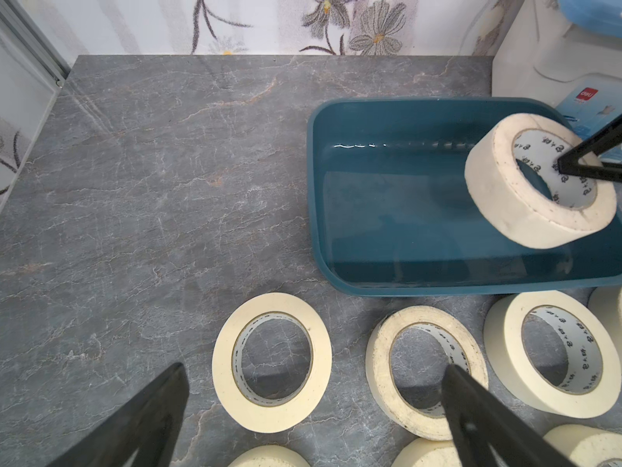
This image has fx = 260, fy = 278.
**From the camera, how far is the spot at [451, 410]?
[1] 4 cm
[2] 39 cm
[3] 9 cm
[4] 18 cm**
[3] 9 cm

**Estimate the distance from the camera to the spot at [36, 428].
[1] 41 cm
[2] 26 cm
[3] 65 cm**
[2] 26 cm

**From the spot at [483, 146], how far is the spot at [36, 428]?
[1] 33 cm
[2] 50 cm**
[2] 50 cm

